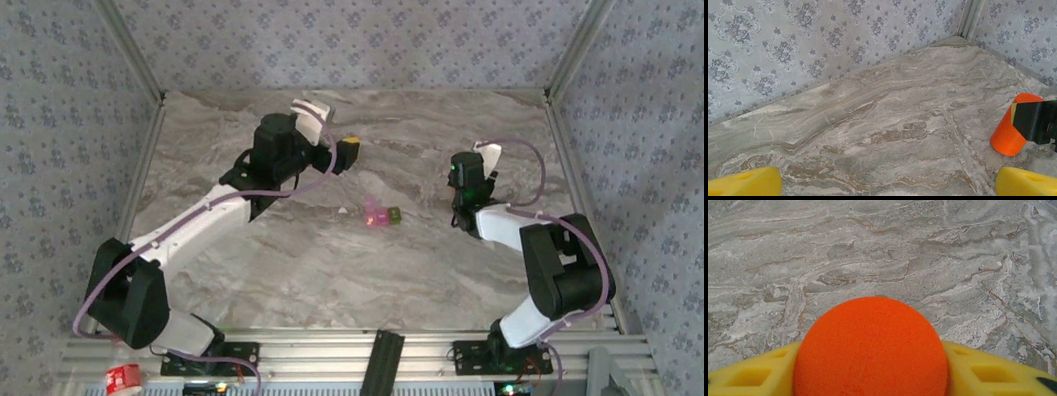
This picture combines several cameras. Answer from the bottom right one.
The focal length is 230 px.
**Give me the fingertip distance to the orange bottle at column 871, row 349. Use cm. Reply in plain English.**
The fingertips are 2.0 cm from the orange bottle at column 871, row 349.

